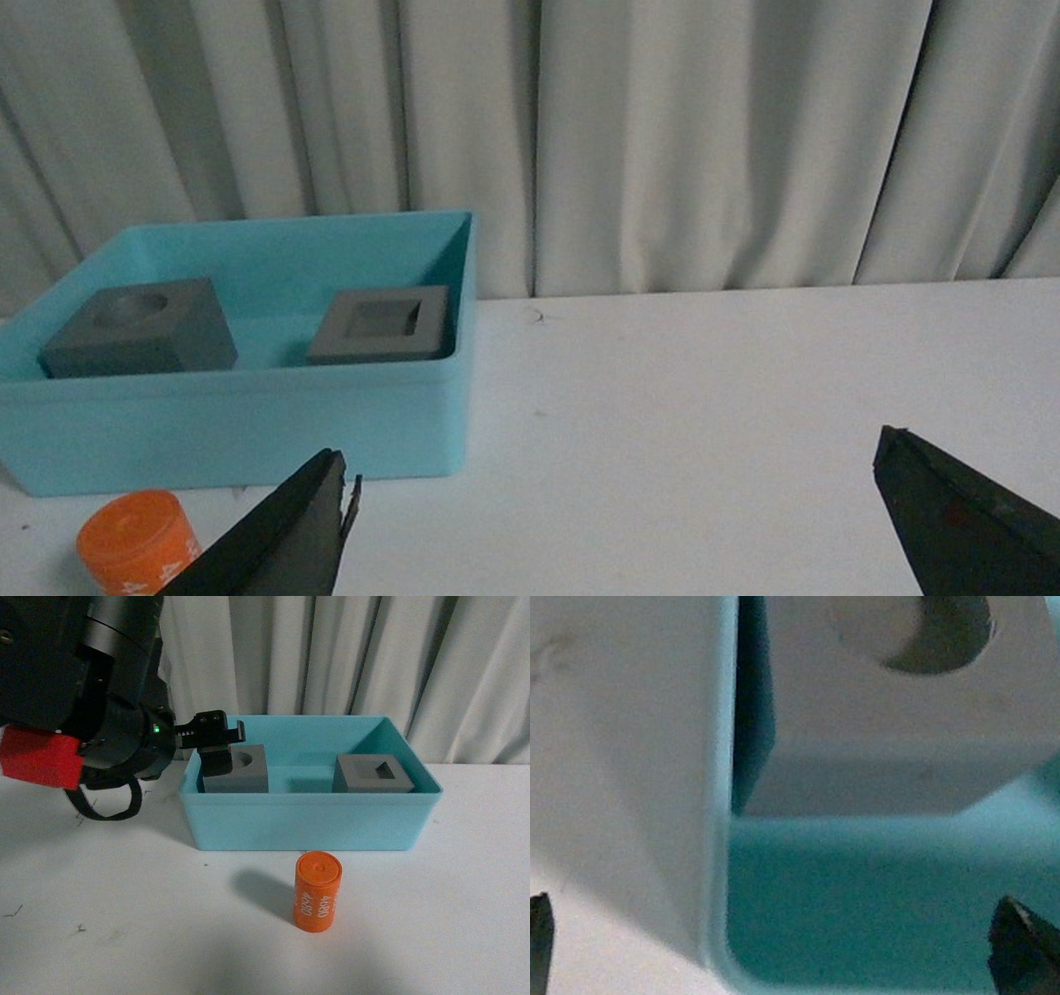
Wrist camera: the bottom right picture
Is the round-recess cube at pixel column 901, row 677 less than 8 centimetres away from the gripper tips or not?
No.
